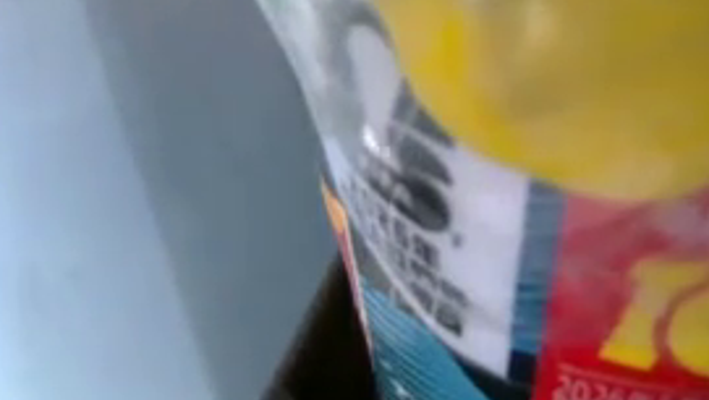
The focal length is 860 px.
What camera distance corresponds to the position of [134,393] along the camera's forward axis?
30.3 centimetres

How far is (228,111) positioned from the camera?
15.02 inches

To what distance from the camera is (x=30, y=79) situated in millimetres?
418

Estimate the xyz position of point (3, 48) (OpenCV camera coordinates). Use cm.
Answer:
(-16.3, -7.2, 43.5)

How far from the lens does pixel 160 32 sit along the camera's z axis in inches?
16.75

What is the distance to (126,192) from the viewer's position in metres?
0.362

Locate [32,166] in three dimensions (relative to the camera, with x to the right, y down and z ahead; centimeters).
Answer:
(-13.1, -1.4, 38.1)

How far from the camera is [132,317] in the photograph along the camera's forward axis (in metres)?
0.322

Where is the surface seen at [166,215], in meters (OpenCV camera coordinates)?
(-0.071, 0.006, 0.350)

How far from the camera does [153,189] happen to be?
360mm

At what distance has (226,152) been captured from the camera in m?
0.366

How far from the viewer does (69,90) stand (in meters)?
0.408
